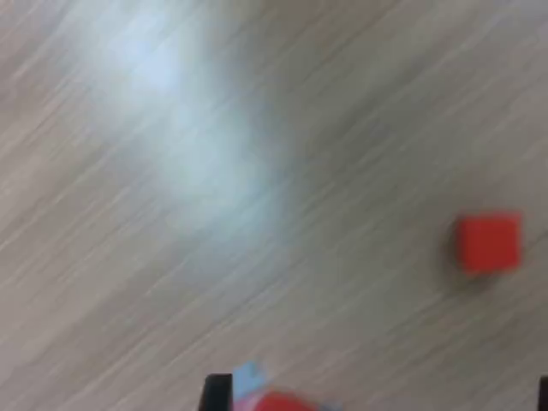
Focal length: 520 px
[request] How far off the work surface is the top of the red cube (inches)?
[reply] Roughly 1 in
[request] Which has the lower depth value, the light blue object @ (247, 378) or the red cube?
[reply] The red cube
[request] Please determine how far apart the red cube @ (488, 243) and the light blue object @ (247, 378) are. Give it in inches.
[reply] Roughly 6 in
